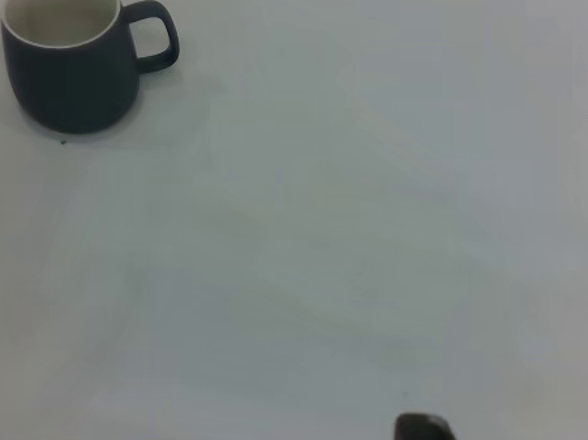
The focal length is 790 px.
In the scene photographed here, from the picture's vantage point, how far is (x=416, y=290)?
538 millimetres

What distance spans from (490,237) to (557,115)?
0.133 meters

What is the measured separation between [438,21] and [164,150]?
26.3 cm

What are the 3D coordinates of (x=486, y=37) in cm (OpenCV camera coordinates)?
(16.0, -15.2, 67.7)

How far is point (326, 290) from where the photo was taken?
534 mm

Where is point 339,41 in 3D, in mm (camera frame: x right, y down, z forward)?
(37, -148, 665)

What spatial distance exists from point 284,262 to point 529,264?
0.169 meters

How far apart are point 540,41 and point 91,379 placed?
1.491 feet

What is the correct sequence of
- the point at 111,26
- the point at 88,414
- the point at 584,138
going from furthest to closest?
the point at 584,138 → the point at 111,26 → the point at 88,414

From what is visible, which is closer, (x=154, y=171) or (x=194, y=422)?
(x=194, y=422)

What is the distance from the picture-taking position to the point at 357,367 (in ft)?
1.656

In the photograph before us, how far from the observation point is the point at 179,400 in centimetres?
48.5

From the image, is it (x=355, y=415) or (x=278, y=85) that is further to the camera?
(x=278, y=85)

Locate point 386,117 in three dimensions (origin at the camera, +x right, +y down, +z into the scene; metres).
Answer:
(0.072, -0.079, 0.622)

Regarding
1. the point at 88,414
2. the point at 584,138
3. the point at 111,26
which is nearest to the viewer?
the point at 88,414

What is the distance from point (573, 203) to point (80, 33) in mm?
377

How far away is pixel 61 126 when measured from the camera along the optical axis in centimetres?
58.5

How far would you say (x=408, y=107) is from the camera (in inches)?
24.78

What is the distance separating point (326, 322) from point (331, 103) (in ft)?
0.626

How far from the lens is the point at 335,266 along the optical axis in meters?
0.545

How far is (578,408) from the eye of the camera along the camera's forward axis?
0.499m

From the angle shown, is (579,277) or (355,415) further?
(579,277)

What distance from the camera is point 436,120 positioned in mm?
623
